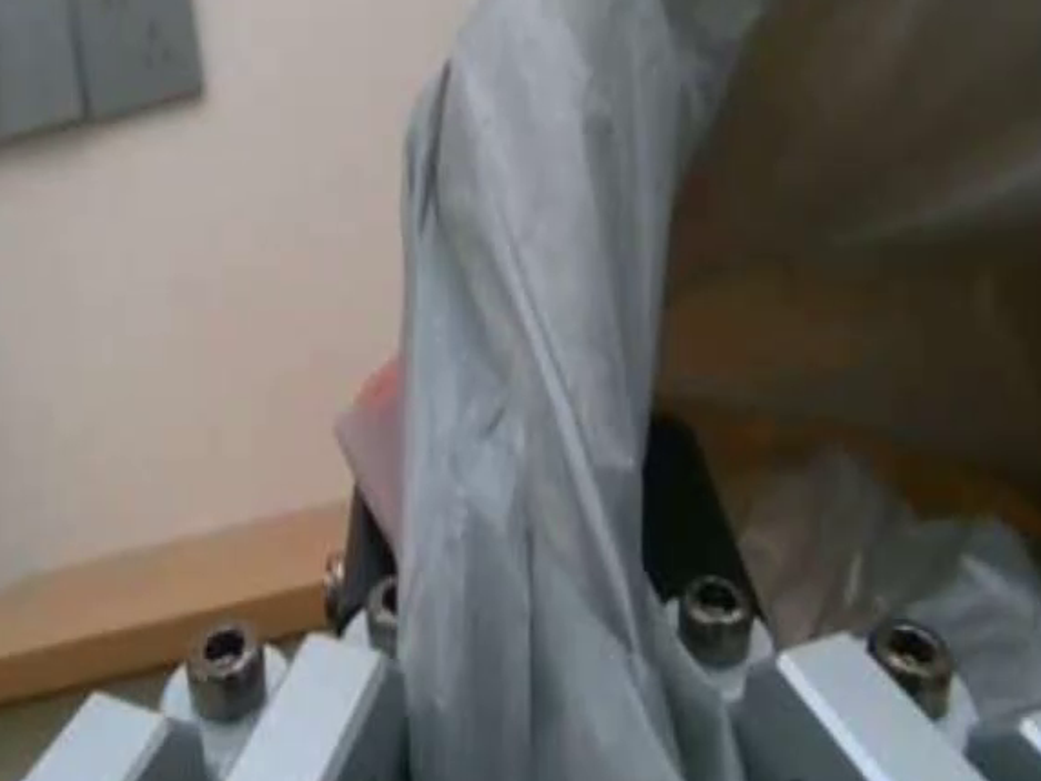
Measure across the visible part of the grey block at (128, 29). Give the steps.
Actual size ≈ 8.3 cm
Edges: (77, 38), (192, 19)
Size in the image = sqrt((192 - 77)^2 + (38 - 19)^2) = 117 px
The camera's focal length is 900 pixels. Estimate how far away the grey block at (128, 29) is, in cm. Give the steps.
Depth = focal length * actual size / size in the image = 900 * 8.3 / 117 = 63.8 cm
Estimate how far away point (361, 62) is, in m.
0.642
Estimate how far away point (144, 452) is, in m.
0.654
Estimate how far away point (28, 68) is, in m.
0.641
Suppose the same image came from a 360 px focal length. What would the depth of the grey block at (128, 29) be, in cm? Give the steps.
Depth = focal length * actual size / size in the image = 360 * 8.3 / 117 = 25.5 cm
